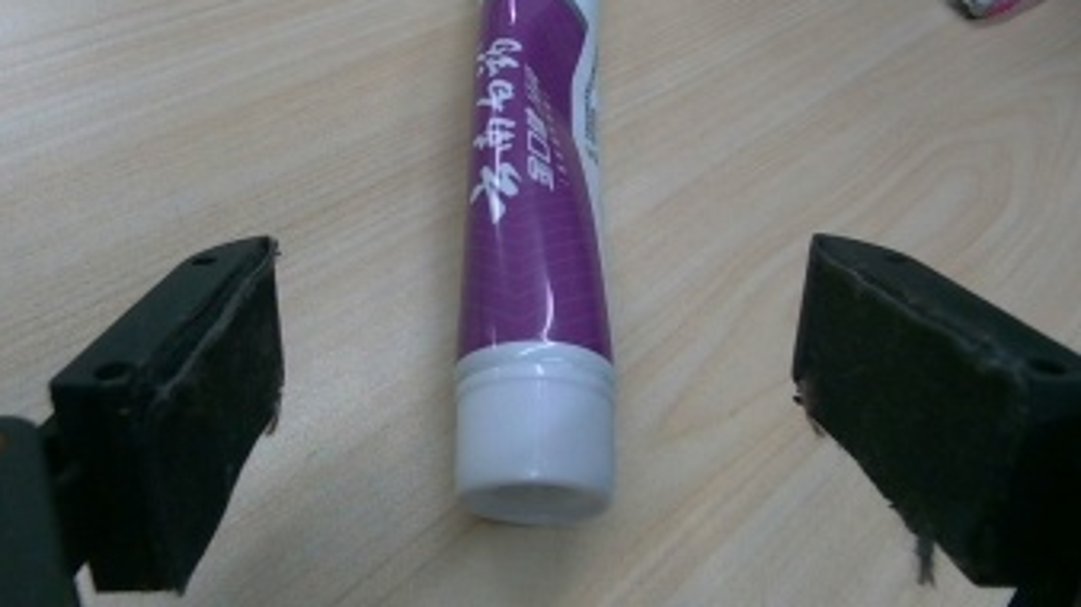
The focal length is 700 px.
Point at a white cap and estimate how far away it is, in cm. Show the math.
Position in the image: (535, 397)
Edges: (535, 346), (535, 522)
Span in pixels = 522 - 346 = 176 px
True span ~ 3.0 cm
Distance from the camera = focal length * true span / span in pixels = 700 * 3.0 / 176 = 11.9 cm
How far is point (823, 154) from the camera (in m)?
0.208
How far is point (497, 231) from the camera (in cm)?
13.3
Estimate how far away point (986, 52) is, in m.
0.267
